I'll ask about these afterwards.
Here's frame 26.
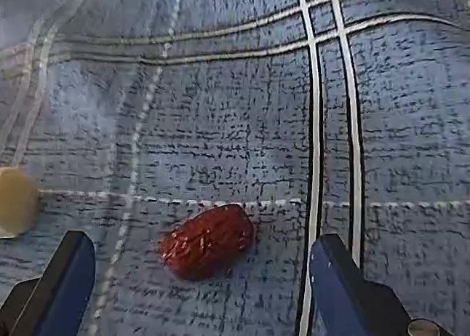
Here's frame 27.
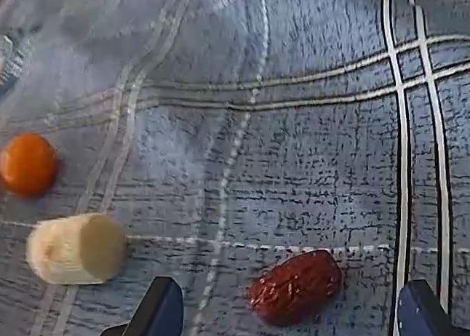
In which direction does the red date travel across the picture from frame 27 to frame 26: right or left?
left
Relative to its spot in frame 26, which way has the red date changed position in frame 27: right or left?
right
